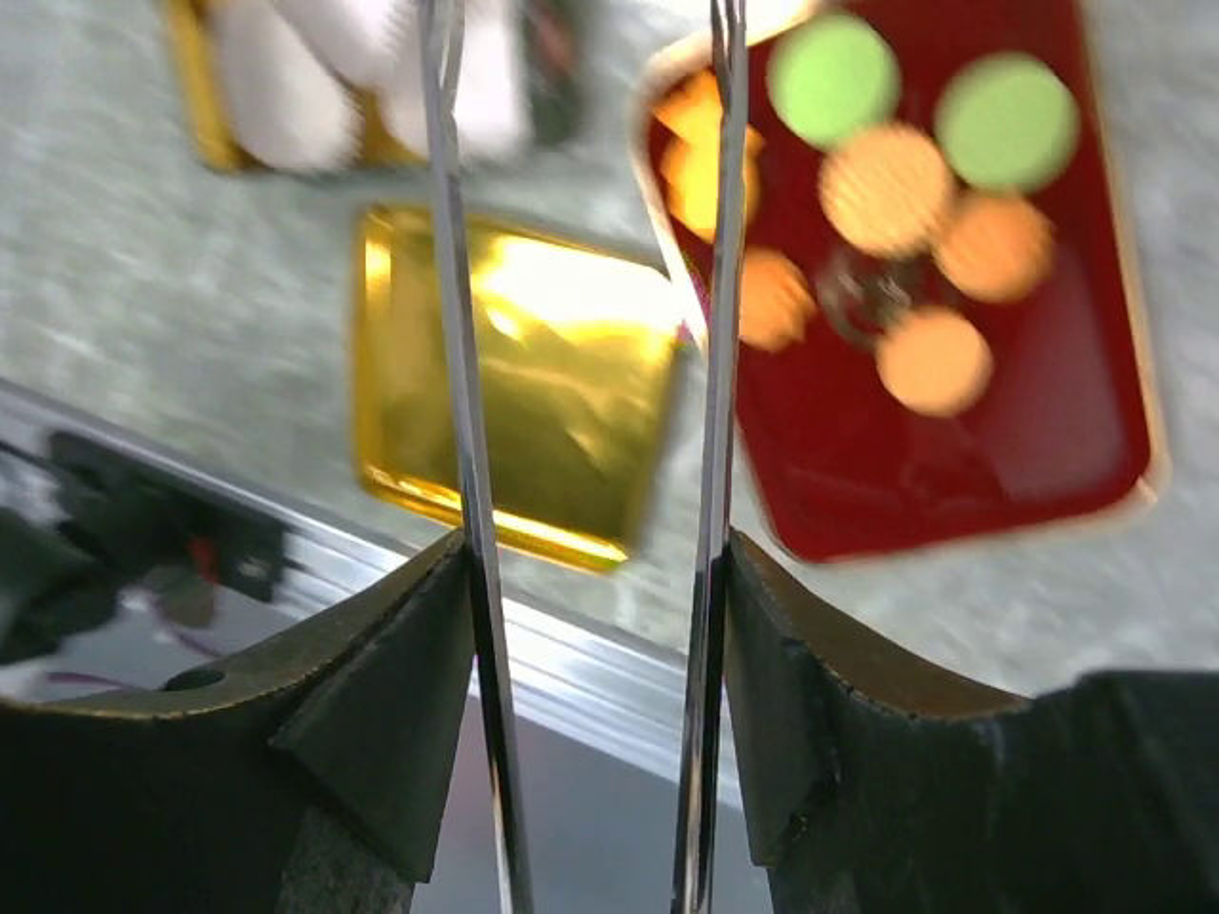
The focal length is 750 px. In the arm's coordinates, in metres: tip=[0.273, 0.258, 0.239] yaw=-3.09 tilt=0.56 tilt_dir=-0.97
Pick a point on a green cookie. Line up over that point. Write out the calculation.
Green cookie: pixel (831, 77)
Going straight down, the gripper lands at: (767, 317)
Offset right in the image: about 0.019 m
Offset up in the image: about 0.096 m
Image right, in the arm's axes = (cos(yaw), sin(yaw)) = (cos(-3.09), sin(-3.09)) = (-0.999, -0.052)
Image up, in the arm's axes = (-sin(yaw), cos(yaw)) = (0.052, -0.999)
Move = offset right * image right + offset up * image up = 0.019 * (-0.999, -0.052) + 0.096 * (0.052, -0.999) = (-0.014, -0.097) m
New position = tip + move = (0.273, 0.258) + (-0.014, -0.097) = (0.259, 0.161) m
Length of the move = sqrt((-0.014)^2 + (-0.097)^2) = 0.098 m
Already lined up (within 0.02 m)? 0.098 >= 0.02, so no
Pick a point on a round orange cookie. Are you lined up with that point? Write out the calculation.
Round orange cookie: pixel (934, 360)
Going straight down, the gripper lands at: (767, 317)
Offset right in the image: about 0.072 m
Offset up in the image: about -0.016 m
Image right, in the arm's axes = (cos(yaw), sin(yaw)) = (cos(-3.09), sin(-3.09)) = (-0.999, -0.052)
Image up, in the arm's axes = (-sin(yaw), cos(yaw)) = (0.052, -0.999)
Move = offset right * image right + offset up * image up = 0.072 * (-0.999, -0.052) + (-0.016) * (0.052, -0.999) = (-0.073, 0.012) m
New position = tip + move = (0.273, 0.258) + (-0.073, 0.012) = (0.200, 0.270) m
Length of the move = sqrt((-0.073)^2 + 0.012^2) = 0.074 m
Lined up (within 0.02 m)? 0.074 >= 0.02, so no
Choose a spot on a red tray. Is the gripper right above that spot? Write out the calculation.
Red tray: pixel (861, 476)
Going straight down, the gripper lands at: (767, 317)
Offset right in the image: about 0.049 m
Offset up in the image: about -0.078 m
Image right, in the arm's axes = (cos(yaw), sin(yaw)) = (cos(-3.09), sin(-3.09)) = (-0.999, -0.052)
Image up, in the arm's axes = (-sin(yaw), cos(yaw)) = (0.052, -0.999)
Move = offset right * image right + offset up * image up = 0.049 * (-0.999, -0.052) + (-0.078) * (0.052, -0.999) = (-0.053, 0.075) m
New position = tip + move = (0.273, 0.258) + (-0.053, 0.075) = (0.220, 0.333) m
Length of the move = sqrt((-0.053)^2 + 0.075^2) = 0.092 m
Lined up (within 0.02 m)? 0.092 >= 0.02, so no
